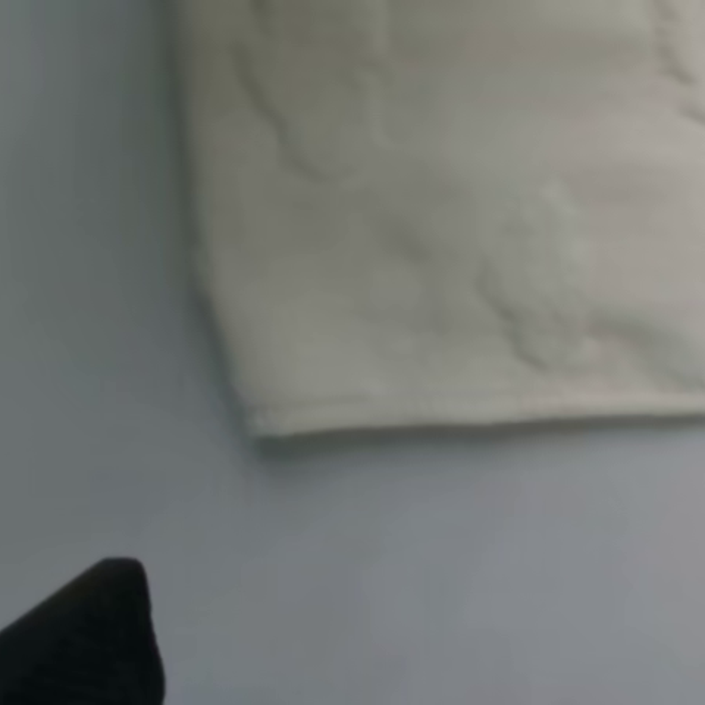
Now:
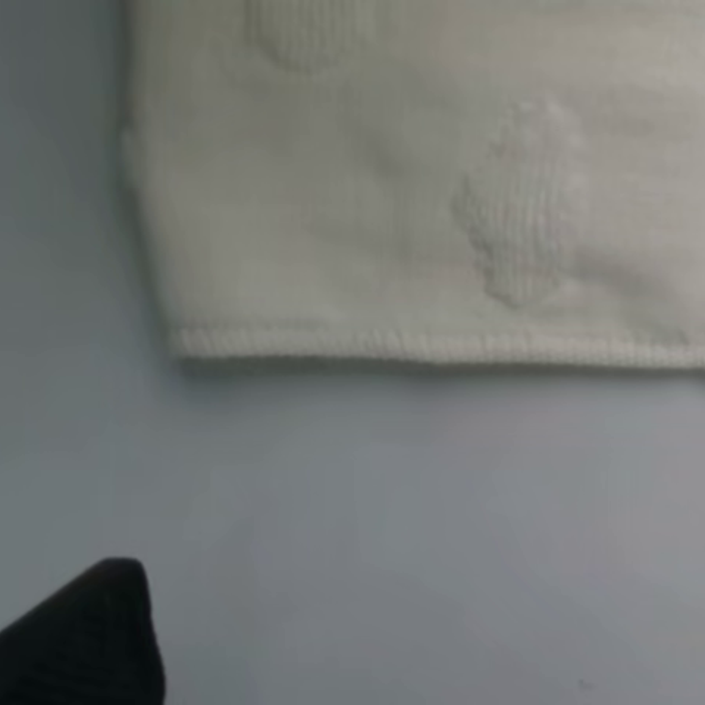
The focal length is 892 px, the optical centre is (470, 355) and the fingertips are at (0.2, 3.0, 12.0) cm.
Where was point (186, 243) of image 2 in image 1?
[251, 335]
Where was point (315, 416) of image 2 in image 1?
[376, 480]
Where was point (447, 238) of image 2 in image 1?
[474, 312]
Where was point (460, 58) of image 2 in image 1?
[463, 154]
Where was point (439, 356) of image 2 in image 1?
[482, 416]
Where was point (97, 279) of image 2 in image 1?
[181, 374]
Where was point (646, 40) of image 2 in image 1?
[620, 118]
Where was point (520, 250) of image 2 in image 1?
[541, 317]
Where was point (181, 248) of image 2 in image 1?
[247, 340]
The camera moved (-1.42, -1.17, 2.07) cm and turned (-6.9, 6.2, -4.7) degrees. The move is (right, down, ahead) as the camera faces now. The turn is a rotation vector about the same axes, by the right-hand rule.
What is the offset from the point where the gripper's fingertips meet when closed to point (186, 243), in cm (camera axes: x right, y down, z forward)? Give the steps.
Same point in image 1: (251, 335)
Lens distortion: small
Without the rotation = (251, 335) rotated by (6.9, -6.2, 4.7) degrees = (149, 201)
Parallax in y = 201 - 243 = -42 px
Pixels from centre = 201 - 355 = -154 px
Depth = (focal length * move down - pixels from centre * move ahead) / parallax = (892 * (-1.17) - (-154) * 2.07) / (-42) = (-1043.64 - (-318.78)) / (-42) = -724.86 / (-42) = 17.3 cm
Right of the camera = (x - centre x) * depth / focal length = (186 - 470) * 17.3 / 892 = -5.5 cm
Down from the camera = (y - centre y) * depth / focal length = (243 - 355) * 17.3 / 892 = -2.2 cm
Offset = (right, down, depth) - fingertips = (-5.5, -2.2, 17.3) - (0.2, 3.0, 12.0) = (-5.7, -5.2, 5.3) cm
Between the fingers? no
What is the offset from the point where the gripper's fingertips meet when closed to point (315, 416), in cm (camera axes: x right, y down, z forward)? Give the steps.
Same point in image 1: (376, 480)
Lens distortion: small
Without the rotation = (376, 480) rotated by (6.9, -6.2, 4.7) degrees = (273, 361)
Parallax in y = 361 - 416 = -55 px
Pixels from centre = 361 - 355 = 6 px
Depth = (focal length * move down - pixels from centre * move ahead) / parallax = (892 * (-1.17) - 6 * 2.07) / (-55) = (-1043.64 - 12.42) / (-55) = -1056.06 / (-55) = 19.2 cm
Right of the camera = (x - centre x) * depth / focal length = (315 - 470) * 19.2 / 892 = -3.3 cm
Down from the camera = (y - centre y) * depth / focal length = (416 - 355) * 19.2 / 892 = 1.3 cm
Offset = (right, down, depth) - fingertips = (-3.3, 1.3, 19.2) - (0.2, 3.0, 12.0) = (-3.5, -1.7, 7.2) cm
Between the fingers? no
